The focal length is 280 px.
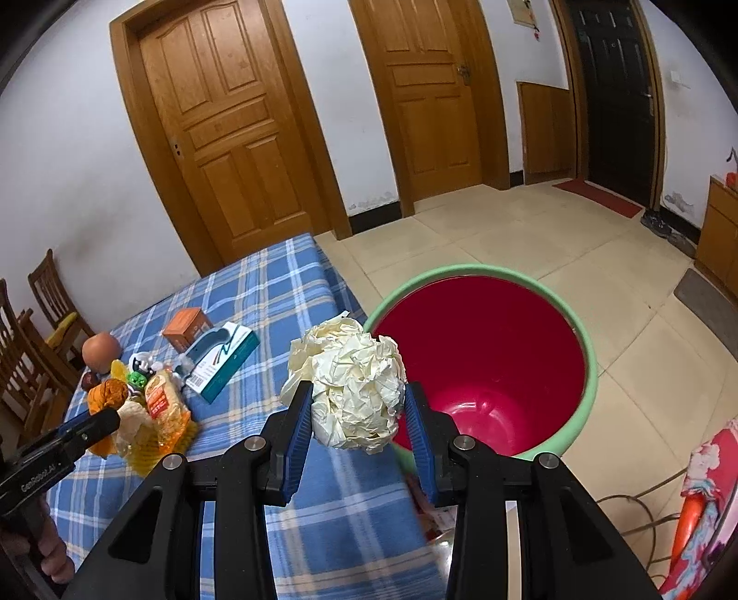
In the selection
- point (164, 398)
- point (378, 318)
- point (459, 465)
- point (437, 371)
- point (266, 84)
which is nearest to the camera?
point (459, 465)

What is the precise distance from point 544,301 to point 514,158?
2153 mm

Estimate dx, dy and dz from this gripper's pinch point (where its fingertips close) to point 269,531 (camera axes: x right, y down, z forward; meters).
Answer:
(-0.064, 0.109, 0.015)

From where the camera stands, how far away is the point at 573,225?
132.2cm

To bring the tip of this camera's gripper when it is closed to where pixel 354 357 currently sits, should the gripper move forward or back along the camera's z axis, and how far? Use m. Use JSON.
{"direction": "back", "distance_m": 0.023}

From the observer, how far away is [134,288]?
141.1 centimetres

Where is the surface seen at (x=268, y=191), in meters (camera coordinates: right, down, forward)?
(-0.603, -0.787, 1.617)

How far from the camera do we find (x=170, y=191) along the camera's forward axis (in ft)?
4.092

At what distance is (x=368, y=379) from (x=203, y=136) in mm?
1870

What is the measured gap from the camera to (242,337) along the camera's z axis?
0.275 meters

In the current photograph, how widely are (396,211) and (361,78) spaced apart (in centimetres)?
89.2

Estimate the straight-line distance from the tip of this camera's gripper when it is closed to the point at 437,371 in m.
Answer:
0.308

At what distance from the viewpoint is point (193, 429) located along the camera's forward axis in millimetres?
214

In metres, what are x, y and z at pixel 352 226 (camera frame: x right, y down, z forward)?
(-0.066, -0.556, 1.713)

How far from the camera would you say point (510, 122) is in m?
1.549

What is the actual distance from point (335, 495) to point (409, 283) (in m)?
0.239

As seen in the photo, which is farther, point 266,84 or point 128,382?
point 266,84

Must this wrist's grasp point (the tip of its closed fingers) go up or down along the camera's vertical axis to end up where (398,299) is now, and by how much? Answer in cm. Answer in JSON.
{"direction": "up", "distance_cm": 5.6}

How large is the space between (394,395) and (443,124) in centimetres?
217.2

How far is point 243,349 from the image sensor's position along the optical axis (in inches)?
10.77

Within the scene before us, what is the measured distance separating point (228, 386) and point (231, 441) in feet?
0.212

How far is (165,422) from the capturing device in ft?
0.640

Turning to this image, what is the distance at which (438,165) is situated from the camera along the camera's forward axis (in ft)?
6.056

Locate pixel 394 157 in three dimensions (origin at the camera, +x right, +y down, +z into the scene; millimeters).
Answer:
(187, -959, 1526)

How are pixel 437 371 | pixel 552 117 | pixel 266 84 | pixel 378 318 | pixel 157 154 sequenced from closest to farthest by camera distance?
1. pixel 378 318
2. pixel 437 371
3. pixel 157 154
4. pixel 266 84
5. pixel 552 117

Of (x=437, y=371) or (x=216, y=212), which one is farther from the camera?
(x=216, y=212)

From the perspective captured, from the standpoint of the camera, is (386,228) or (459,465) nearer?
(459,465)
